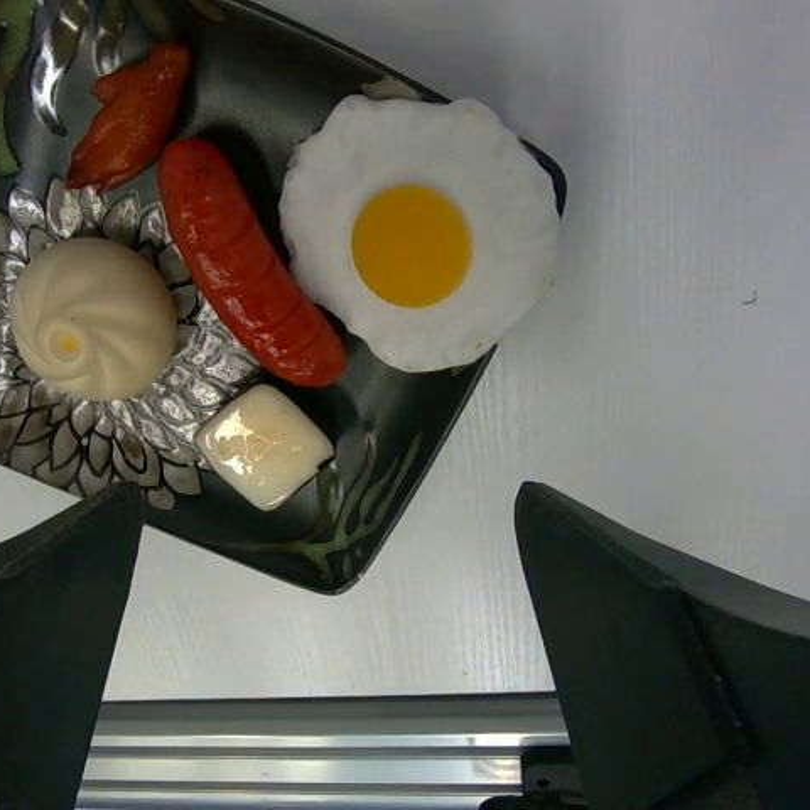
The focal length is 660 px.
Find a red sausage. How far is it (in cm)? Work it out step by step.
Position in the image: (235, 265)
Endpoints: (164, 148), (316, 386)
Size in pixels = sqrt((316 - 164)^2 + (386 - 148)^2) = 282 px
Physical size: about 9.1 cm
Depth = focal length * physical size / size in pixels = 660 * 9.1 / 282 = 21.3 cm
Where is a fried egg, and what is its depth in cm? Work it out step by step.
Position in the image: (419, 218)
Endpoints: (323, 127), (517, 320)
Size in pixels = sqrt((517 - 323)^2 + (320 - 127)^2) = 274 px
Physical size: about 8.7 cm
Depth = focal length * physical size / size in pixels = 660 * 8.7 / 274 = 21.0 cm
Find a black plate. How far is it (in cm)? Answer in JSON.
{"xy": [269, 80], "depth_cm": 20.4}
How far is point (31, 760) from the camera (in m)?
0.096
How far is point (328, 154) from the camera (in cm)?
21.0
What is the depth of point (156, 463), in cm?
27.7
